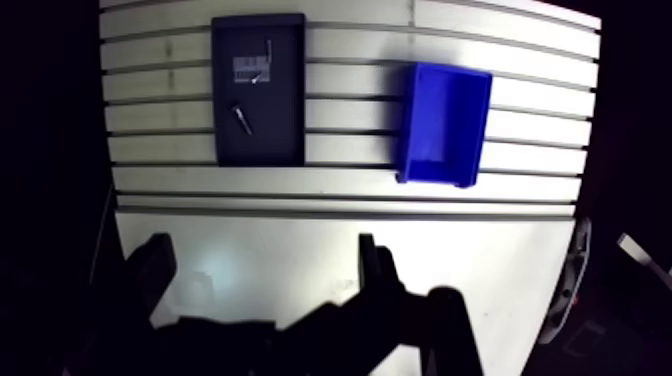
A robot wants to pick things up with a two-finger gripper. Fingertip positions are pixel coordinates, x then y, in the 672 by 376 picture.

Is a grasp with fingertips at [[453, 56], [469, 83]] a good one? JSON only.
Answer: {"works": false, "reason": "off_balance"}

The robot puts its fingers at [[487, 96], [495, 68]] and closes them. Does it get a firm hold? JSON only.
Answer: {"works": false, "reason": "finger_hits_object"}

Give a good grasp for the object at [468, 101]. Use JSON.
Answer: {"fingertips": [[393, 110], [423, 112]]}

